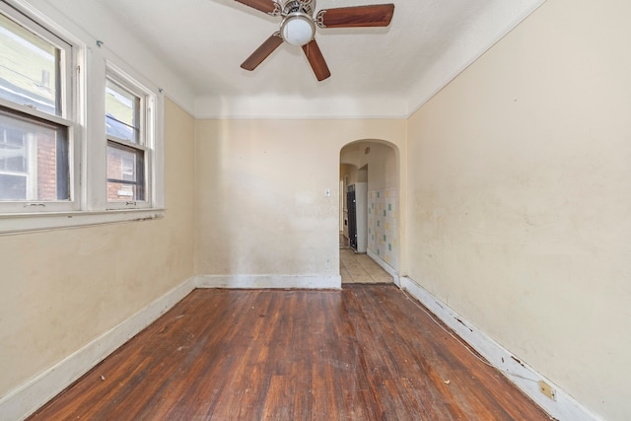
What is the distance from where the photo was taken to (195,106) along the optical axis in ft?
10.6

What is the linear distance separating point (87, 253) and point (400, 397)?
2393mm

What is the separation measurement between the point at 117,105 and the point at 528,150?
10.7 feet

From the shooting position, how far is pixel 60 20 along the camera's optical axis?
149 cm

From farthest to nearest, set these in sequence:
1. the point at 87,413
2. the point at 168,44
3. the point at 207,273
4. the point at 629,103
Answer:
the point at 207,273
the point at 168,44
the point at 87,413
the point at 629,103

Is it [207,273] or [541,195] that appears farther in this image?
[207,273]

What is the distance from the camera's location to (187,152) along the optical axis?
3084 mm

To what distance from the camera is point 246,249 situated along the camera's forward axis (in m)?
3.28

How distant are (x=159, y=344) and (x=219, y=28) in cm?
277

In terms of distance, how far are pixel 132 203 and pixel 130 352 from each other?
1.28 m

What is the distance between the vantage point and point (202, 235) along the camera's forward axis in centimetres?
328

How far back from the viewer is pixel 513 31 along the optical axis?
5.15ft

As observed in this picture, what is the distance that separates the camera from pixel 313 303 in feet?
9.19

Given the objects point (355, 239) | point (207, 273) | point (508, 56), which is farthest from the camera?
point (355, 239)

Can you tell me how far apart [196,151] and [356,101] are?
2.36m

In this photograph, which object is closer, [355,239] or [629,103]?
[629,103]

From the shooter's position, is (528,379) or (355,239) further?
(355,239)

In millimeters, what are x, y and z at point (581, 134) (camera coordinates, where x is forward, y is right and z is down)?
(1200, 1390, -397)

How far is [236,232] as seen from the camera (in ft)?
10.8

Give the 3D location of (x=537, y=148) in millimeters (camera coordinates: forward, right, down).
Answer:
(1421, 1377, -385)

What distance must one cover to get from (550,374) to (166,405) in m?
2.29

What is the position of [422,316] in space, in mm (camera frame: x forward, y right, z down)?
(2457, 1145, 1140)

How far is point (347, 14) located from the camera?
56.9 inches
